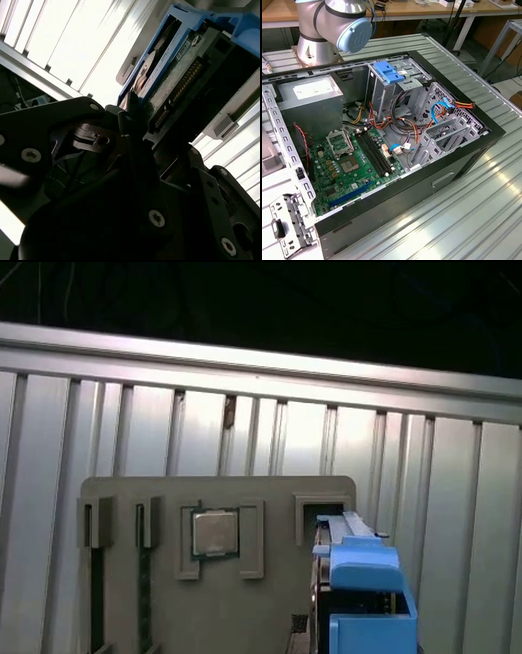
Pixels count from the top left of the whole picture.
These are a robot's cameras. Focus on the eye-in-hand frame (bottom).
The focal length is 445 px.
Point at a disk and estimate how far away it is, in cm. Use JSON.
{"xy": [361, 631], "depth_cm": 11.0}
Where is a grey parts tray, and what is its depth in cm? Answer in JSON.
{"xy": [194, 614], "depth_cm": 33.3}
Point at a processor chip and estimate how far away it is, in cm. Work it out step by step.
Location: (216, 532)
Opposite edges: (215, 510), (215, 556)
Apparent size = 556 - 510 = 46 px
Actual size: about 3.4 cm
Distance from the camera = focal length * actual size / apparent size = 445 * 3.4 / 46 = 32.9 cm
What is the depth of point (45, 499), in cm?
33.5
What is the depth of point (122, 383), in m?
0.343
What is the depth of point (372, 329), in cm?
119.5
